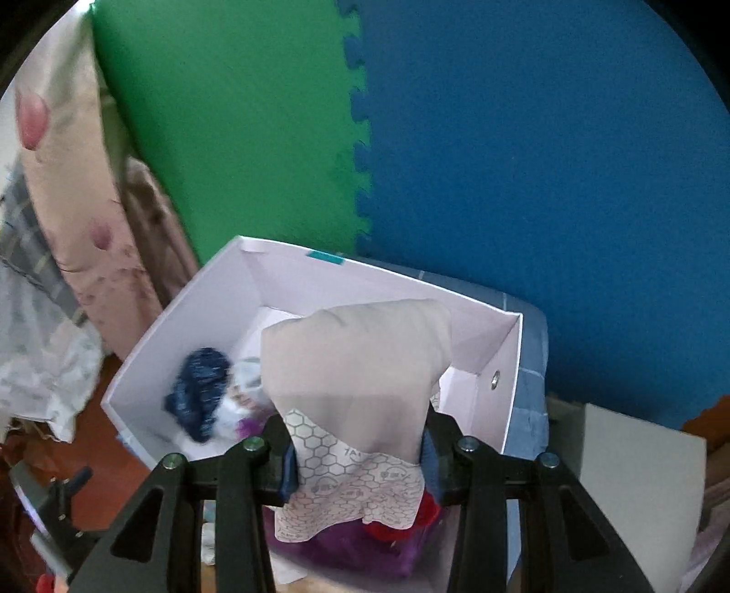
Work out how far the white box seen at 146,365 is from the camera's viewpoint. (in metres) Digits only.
0.194

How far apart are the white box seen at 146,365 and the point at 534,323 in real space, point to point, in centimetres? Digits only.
46.9

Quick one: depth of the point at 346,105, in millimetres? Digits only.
274

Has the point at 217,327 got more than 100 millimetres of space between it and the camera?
yes

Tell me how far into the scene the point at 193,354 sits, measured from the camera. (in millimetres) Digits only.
247

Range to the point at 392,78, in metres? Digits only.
0.227

